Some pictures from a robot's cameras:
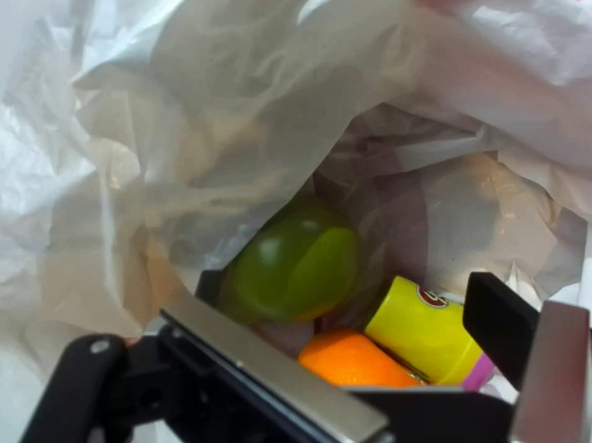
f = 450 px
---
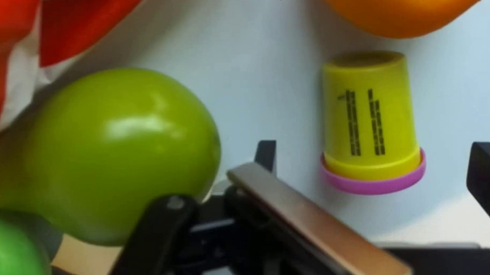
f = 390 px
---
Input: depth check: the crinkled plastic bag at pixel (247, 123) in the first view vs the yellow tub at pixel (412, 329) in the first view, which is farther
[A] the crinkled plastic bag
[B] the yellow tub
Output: B
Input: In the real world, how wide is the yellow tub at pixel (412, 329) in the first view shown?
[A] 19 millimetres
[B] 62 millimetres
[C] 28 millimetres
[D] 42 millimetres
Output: D
